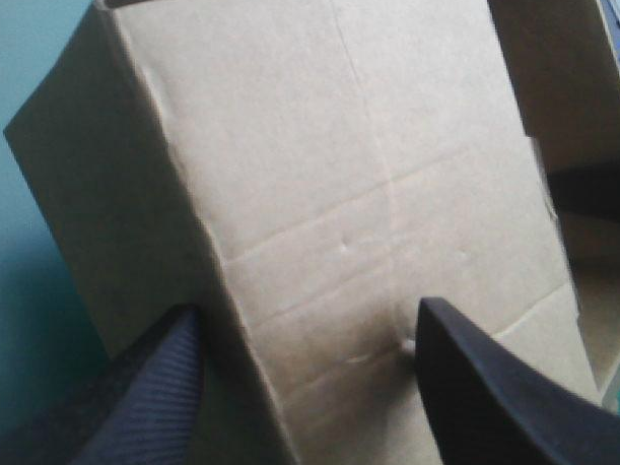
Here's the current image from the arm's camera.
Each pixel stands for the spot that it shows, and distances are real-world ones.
What's the length of the vector from point <465, 233> to point <188, 104>? Roughly is fine.
Answer: 89mm.
closest to cam between the leaning wall panel located at <338, 137> and point <484, 362>?
Answer: Point <484, 362>.
Going by depth from the camera, is point <65, 346> the nearer one relative to point <311, 421>? Reply YES or NO.
Answer: NO.
